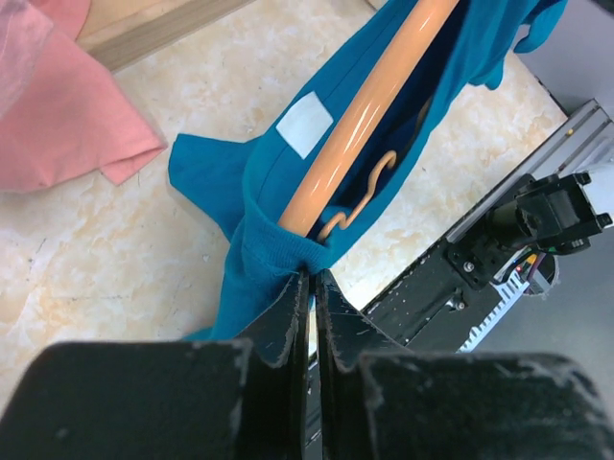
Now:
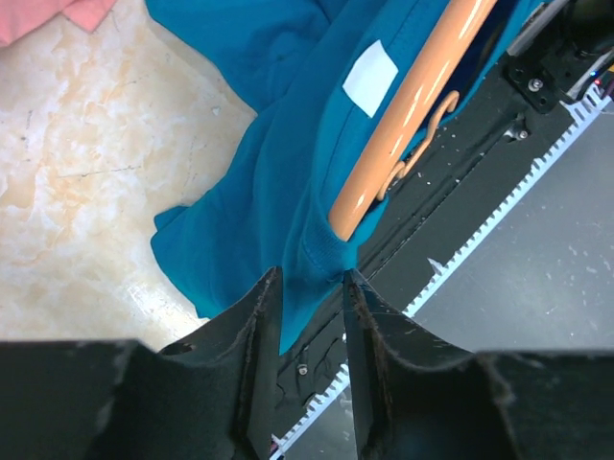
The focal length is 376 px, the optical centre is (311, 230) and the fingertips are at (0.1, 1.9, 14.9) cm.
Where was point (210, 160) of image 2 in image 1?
[193, 299]
